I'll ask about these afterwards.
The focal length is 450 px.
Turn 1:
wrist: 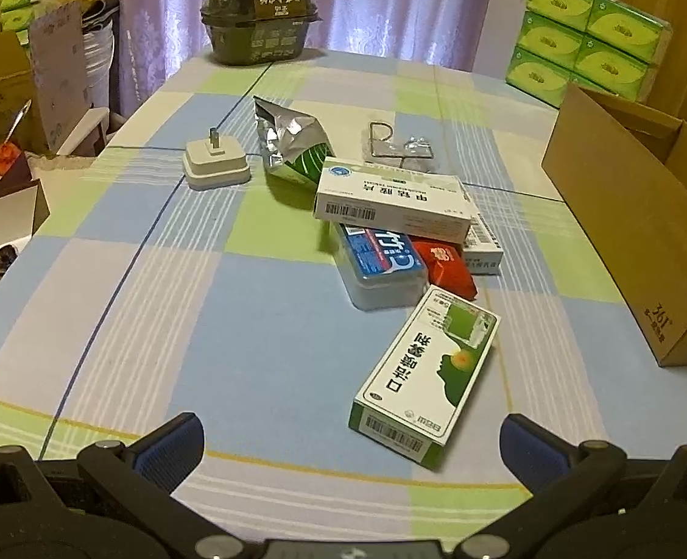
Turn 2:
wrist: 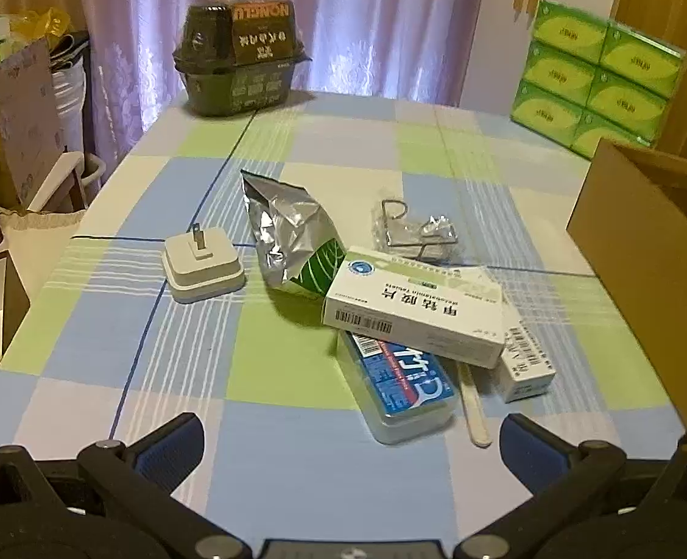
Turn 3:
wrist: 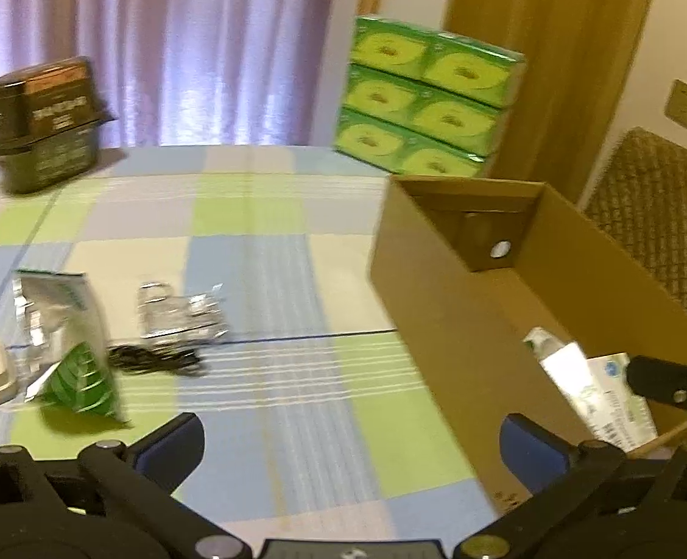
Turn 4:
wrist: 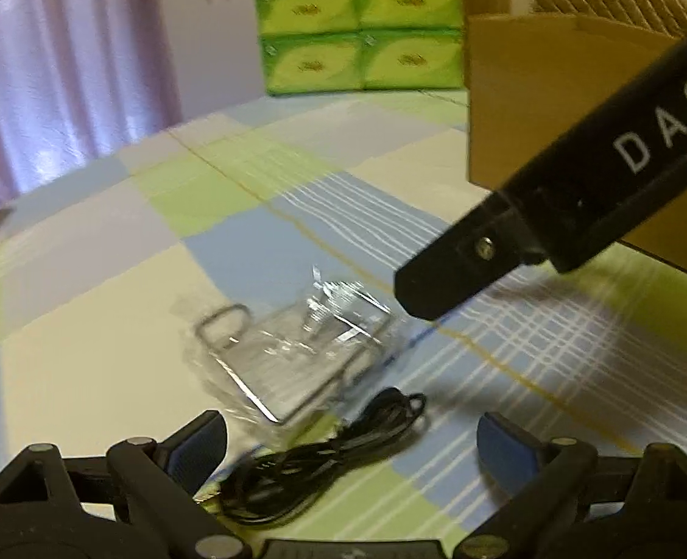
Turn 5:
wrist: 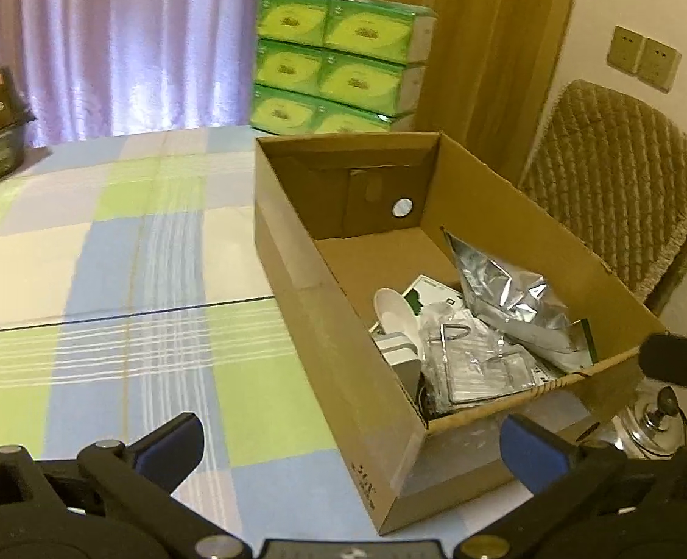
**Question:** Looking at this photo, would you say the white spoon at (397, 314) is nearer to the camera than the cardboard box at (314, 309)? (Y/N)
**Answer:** N

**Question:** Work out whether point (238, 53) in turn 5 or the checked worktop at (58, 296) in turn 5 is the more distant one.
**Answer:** point (238, 53) in turn 5

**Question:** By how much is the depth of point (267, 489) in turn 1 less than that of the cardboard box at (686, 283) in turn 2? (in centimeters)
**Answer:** 8.0 cm

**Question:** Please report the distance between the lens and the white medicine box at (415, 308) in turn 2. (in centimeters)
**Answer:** approx. 29.5 cm

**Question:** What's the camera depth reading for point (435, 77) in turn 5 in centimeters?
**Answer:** approx. 82.8 cm

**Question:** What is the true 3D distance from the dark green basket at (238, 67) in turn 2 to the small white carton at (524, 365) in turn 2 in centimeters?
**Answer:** approx. 52.9 cm

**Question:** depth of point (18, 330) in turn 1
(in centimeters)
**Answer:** approx. 27.6 cm

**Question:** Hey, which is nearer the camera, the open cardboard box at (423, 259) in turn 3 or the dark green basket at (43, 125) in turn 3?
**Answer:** the open cardboard box

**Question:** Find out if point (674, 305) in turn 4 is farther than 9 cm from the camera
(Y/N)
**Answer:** Y

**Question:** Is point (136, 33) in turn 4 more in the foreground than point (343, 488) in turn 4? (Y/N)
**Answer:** N

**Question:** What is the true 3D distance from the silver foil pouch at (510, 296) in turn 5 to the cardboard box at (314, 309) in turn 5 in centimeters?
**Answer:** approx. 16.9 cm

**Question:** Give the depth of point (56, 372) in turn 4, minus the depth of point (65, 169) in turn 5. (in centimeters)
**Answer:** -39.3 cm

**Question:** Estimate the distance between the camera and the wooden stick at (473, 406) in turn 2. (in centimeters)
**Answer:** approx. 30.0 cm

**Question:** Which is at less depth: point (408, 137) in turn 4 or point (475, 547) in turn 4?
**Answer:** point (475, 547) in turn 4

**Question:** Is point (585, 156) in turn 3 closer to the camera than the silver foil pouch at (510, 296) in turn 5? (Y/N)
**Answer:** N

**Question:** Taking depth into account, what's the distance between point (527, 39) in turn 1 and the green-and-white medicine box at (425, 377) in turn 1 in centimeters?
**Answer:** approx. 77.5 cm

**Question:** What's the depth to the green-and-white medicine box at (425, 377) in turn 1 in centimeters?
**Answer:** approx. 25.5 cm

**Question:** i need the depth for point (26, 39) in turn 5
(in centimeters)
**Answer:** approx. 106.3 cm

